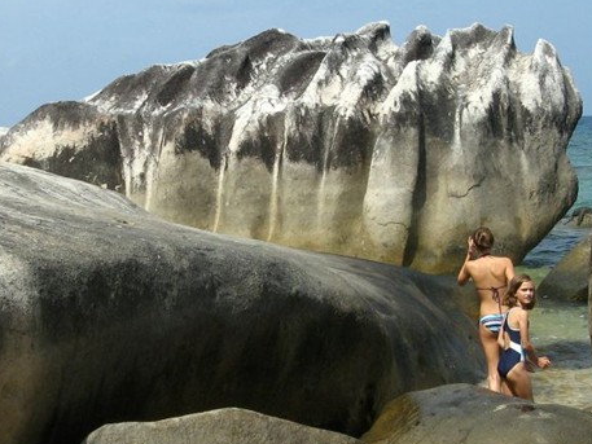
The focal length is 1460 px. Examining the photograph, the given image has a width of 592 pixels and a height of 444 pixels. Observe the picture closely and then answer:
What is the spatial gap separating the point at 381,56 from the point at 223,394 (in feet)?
32.0

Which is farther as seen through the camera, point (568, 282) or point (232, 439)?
point (568, 282)

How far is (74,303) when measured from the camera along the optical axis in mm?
4437

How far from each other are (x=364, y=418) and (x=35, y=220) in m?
2.08

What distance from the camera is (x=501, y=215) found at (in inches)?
554

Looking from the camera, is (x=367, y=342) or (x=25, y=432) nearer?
(x=25, y=432)

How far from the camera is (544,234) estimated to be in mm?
14642

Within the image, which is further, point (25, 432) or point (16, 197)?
point (16, 197)

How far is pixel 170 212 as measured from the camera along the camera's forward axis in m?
14.4

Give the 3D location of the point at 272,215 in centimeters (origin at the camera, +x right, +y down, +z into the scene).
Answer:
(-23, -6, 1406)

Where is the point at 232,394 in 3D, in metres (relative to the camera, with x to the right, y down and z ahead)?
(-0.24, 0.65, 5.46)

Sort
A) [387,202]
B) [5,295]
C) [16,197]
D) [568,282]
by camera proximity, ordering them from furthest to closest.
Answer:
[568,282] > [387,202] > [16,197] > [5,295]

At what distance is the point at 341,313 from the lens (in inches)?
244

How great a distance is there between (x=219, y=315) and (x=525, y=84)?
31.8ft

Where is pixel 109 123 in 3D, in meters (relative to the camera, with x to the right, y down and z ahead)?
(-1.89, -1.00, 14.65)

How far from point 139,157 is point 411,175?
275 cm

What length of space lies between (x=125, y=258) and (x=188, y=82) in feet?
33.3

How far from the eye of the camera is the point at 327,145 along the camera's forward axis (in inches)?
546

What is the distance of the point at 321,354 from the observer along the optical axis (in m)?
6.07

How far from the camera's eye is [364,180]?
547 inches

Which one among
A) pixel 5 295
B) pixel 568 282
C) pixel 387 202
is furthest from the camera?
pixel 568 282

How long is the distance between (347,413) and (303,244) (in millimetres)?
7576

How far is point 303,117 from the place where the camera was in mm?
13976
